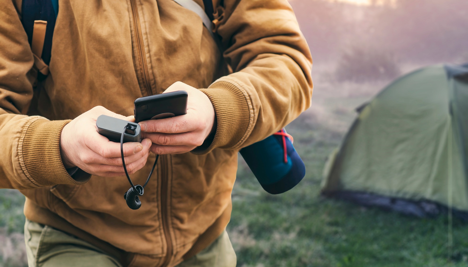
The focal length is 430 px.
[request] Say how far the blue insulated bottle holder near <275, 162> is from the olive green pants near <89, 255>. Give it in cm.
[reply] 39.3
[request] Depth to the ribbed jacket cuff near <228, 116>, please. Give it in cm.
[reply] 70.3
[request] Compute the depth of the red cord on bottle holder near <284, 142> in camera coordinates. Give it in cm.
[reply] 87.4
